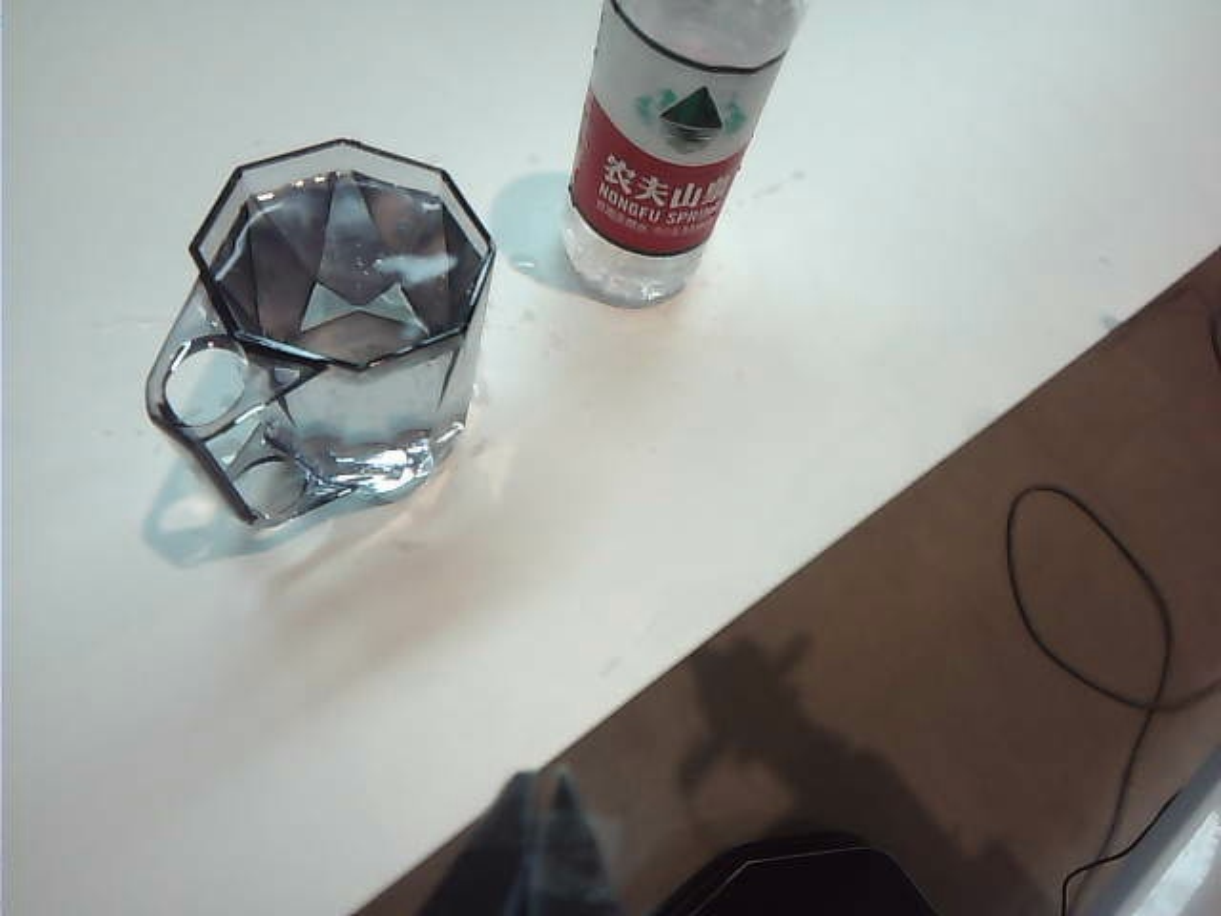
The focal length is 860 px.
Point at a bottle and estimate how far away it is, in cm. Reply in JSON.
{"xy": [683, 67], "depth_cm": 28.4}
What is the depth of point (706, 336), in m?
0.386
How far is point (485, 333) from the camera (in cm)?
36.2
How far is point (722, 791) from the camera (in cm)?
104.4
